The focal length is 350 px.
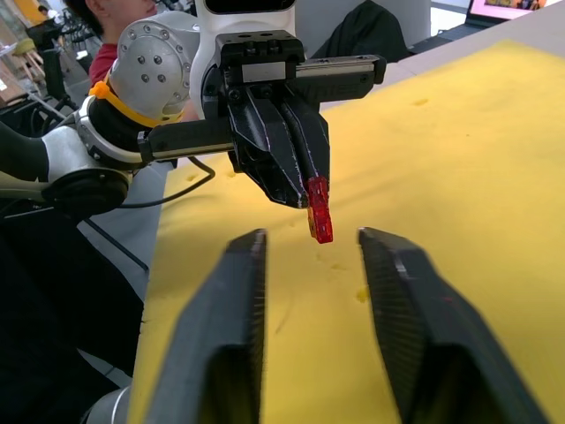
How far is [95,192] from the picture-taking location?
28.3 centimetres

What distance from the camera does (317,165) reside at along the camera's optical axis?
10.7 cm

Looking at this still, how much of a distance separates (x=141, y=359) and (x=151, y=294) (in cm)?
5.8

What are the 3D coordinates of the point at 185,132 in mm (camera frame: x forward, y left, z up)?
(155, 43, 35)

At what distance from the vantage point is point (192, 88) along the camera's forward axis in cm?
17.7

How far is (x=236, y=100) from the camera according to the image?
14.4 centimetres

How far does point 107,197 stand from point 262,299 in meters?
0.26

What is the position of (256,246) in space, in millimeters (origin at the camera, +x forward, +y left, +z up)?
(87, 6, -9)

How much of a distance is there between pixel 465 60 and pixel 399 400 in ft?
1.66

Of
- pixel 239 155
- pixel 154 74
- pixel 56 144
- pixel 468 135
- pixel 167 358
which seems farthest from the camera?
pixel 468 135

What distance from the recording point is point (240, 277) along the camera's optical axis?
7.0 cm

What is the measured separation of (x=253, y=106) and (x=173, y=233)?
0.860 ft

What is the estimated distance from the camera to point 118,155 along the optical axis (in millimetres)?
274

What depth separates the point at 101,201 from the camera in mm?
292

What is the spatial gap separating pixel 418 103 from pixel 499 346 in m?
0.40

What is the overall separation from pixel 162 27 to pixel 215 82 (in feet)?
0.31

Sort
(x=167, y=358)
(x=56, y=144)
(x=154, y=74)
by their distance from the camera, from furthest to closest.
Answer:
(x=56, y=144) → (x=154, y=74) → (x=167, y=358)

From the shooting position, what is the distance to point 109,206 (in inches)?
11.83

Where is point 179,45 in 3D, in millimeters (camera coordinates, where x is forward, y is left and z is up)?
(218, 64, 104)

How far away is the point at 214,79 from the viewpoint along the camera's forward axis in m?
0.16

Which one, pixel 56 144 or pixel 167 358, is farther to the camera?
pixel 56 144

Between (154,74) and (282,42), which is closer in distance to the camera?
(282,42)

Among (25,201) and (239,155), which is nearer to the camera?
(239,155)
